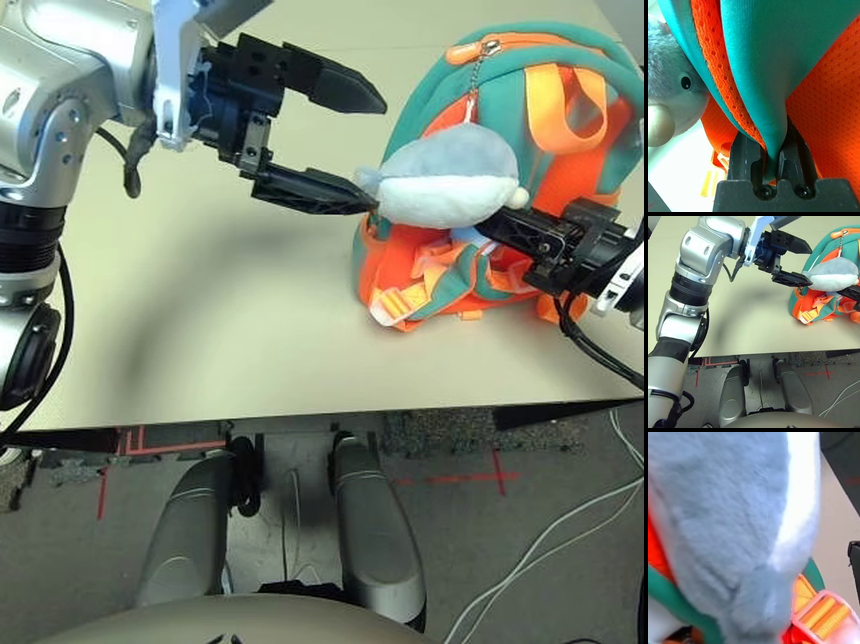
> How far does point 704,437 lie from the point of view of this shot?
Options: 9.5 centimetres | 13.9 centimetres
13.9 centimetres
> Guess how far point 681,467 is from the lens.
Options: 7.9 centimetres | 25.1 centimetres | 14.1 centimetres
14.1 centimetres
> Checking: how far is point 680,437 from point 804,537?
Options: 12.0 centimetres | 25.7 centimetres | 2.6 centimetres | 5.6 centimetres
5.6 centimetres
> what is distance of point 804,537 to the camera
Options: 13.5 centimetres | 19.7 centimetres
13.5 centimetres
> Tell me the distance from the viewpoint to point 788,518.
Options: 7.2 centimetres | 13.3 centimetres | 3.9 centimetres | 24.8 centimetres
13.3 centimetres
